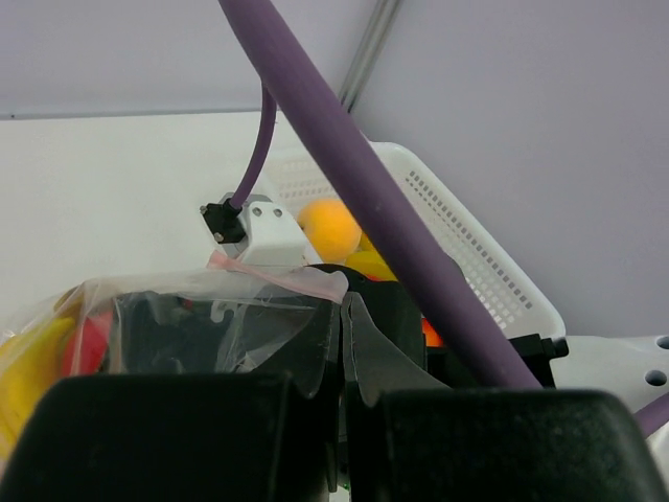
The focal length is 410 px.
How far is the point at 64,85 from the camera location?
527mm

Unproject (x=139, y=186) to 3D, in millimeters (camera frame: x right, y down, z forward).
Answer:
(-246, -80, 499)

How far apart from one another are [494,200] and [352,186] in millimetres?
654

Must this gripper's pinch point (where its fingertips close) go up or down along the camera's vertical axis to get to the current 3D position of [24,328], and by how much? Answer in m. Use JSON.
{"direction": "down", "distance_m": 0.048}

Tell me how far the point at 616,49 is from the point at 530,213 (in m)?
0.237

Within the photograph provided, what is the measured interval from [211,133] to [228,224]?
0.441m

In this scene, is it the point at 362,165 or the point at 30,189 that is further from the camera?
the point at 30,189

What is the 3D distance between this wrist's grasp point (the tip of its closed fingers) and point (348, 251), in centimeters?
34.2

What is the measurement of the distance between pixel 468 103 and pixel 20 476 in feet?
2.380

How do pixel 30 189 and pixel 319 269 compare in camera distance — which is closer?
pixel 319 269

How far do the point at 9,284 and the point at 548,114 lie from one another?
675 millimetres

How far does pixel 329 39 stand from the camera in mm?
716

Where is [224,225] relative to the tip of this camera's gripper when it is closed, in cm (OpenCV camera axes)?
(-6.6, -3.4, 8.2)

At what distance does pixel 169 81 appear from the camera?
606 mm

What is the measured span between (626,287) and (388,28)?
1.901ft

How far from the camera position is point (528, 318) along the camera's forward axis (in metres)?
0.490

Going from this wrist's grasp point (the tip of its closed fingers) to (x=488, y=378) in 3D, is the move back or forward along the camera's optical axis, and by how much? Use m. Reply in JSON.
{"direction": "back", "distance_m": 0.073}

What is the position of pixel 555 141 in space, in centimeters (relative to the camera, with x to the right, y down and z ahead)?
(30.9, -15.8, 58.1)

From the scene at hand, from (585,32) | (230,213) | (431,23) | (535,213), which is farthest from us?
(431,23)

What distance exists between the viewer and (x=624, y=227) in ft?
1.781

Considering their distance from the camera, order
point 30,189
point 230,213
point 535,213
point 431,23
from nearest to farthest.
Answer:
point 230,213
point 30,189
point 535,213
point 431,23

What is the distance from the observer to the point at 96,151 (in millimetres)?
509

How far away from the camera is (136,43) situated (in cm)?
53.9

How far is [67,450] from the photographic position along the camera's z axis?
3.0cm

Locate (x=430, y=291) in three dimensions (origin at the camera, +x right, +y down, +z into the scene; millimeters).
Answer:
(16, 7, 74)

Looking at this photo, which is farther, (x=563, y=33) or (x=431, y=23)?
(x=431, y=23)

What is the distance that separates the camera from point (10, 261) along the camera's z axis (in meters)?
0.383
